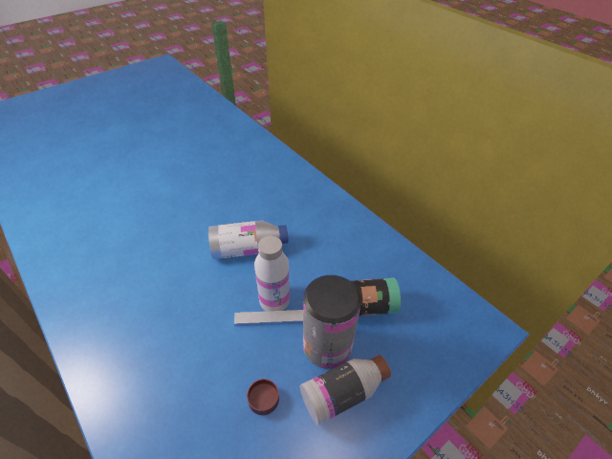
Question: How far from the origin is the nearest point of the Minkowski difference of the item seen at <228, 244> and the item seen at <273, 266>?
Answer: Around 54 millimeters

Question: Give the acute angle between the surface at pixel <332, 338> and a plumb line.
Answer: Around 0 deg

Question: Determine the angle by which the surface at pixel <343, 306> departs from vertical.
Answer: Around 90 deg

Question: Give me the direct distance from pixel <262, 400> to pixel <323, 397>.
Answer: Around 86 millimeters

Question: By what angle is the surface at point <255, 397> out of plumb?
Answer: Around 89 deg

